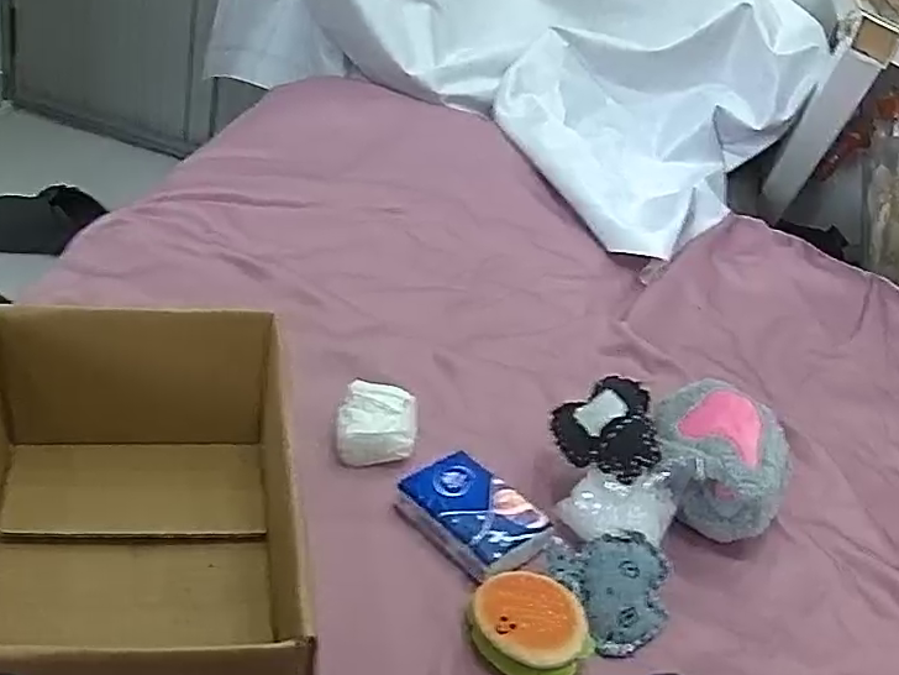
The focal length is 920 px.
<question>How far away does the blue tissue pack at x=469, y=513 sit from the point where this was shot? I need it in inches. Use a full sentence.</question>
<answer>From the lens, the blue tissue pack at x=469, y=513 is about 18.5 inches away.</answer>
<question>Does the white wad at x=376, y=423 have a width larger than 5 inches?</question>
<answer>no</answer>
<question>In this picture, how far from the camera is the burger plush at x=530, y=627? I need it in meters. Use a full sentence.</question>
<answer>The distance from the camera to the burger plush at x=530, y=627 is 0.418 meters.</answer>
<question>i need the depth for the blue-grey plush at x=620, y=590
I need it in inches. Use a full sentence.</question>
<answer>The camera sees the blue-grey plush at x=620, y=590 at a depth of 17.4 inches.</answer>
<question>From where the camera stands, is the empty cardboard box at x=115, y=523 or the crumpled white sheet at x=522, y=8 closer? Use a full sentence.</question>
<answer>Comparing the empty cardboard box at x=115, y=523 with the crumpled white sheet at x=522, y=8, the nearer to the camera is the empty cardboard box.</answer>
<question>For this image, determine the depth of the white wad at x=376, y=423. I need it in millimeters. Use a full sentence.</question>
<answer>Looking through the camera, the white wad at x=376, y=423 is about 507 millimeters away.</answer>
